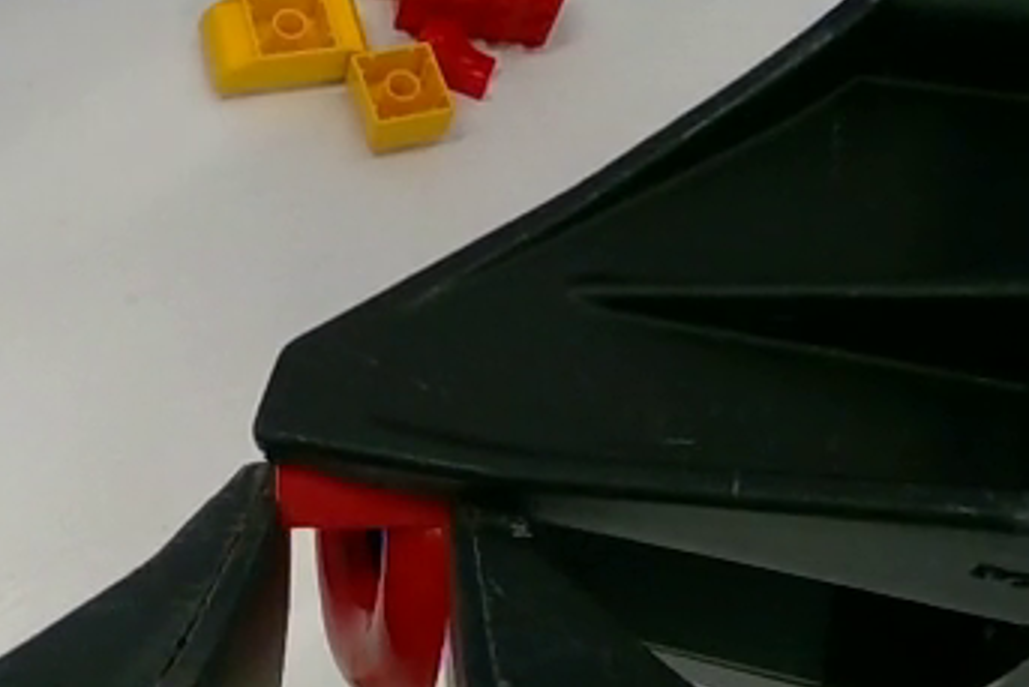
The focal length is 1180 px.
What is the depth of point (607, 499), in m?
0.110
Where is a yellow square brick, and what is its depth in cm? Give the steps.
Location: (397, 88)
Endpoints: (391, 48), (410, 145)
Size in pixels = √((410 − 391)² + (145 − 48)²) = 99 px
True size ≈ 3.7 cm
Depth = focal length × true size ÷ size in pixels = 1180 × 3.7 ÷ 99 = 44.1 cm
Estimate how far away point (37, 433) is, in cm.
38.3
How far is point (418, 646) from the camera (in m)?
0.132
